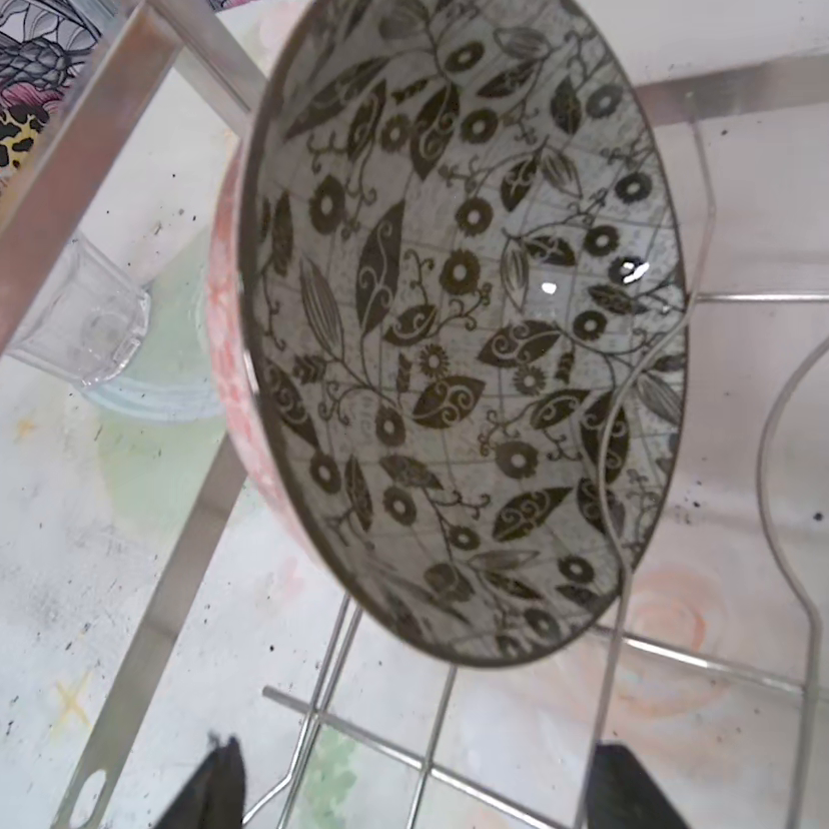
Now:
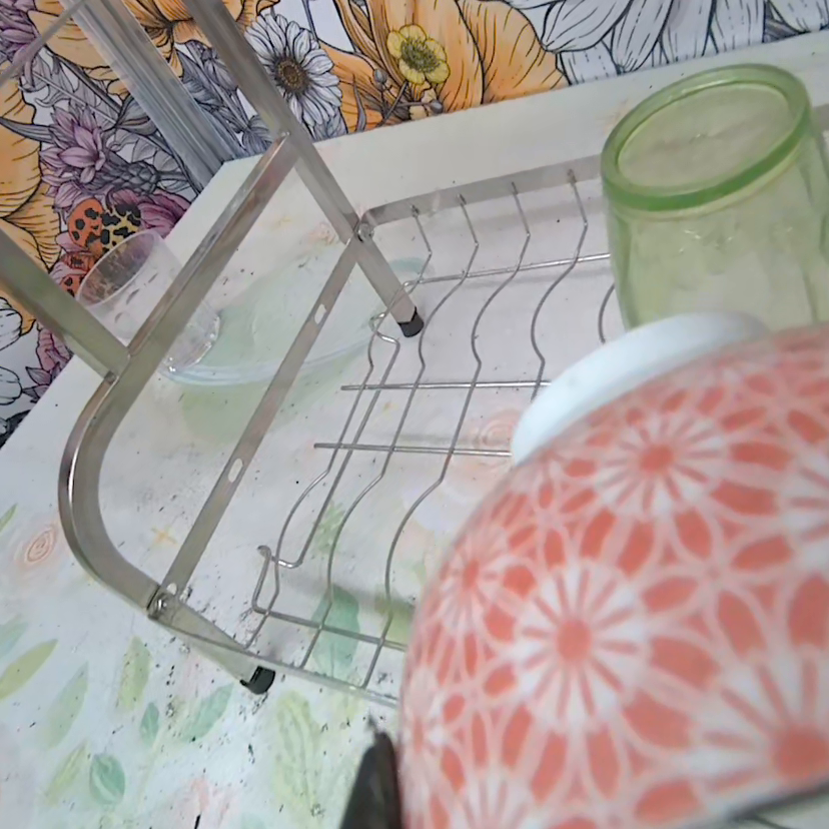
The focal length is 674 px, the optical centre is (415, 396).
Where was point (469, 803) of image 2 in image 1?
moved
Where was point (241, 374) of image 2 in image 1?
[182, 403]
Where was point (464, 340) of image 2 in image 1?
hidden
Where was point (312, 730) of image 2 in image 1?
out of view
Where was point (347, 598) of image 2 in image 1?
out of view
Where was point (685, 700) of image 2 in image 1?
out of view
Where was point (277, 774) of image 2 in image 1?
out of view
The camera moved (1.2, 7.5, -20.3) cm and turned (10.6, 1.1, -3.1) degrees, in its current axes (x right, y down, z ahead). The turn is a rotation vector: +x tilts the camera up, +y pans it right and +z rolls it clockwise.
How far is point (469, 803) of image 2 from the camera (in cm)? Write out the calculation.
Match in image 1: it moved, so can't triangulate
Depth by eye: about 6.2 cm
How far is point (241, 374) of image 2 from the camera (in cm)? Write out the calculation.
Match in image 1: (182, 403)
Lens distortion: small
With the camera's turn undone = (182, 403) rotated by (-10.6, -1.1, 3.1) degrees = (160, 516)
Shift in y = 516 - 374 = 142 px
Pixels from centre = 516 - 396 = 120 px
Depth = (focal length * move down - pixels from centre * move ahead) / shift = (674 * 7.5 - 120 * (-20.3)) / 142 = (5055 - (-2436)) / 142 = 7491 / 142 = 52.8 cm
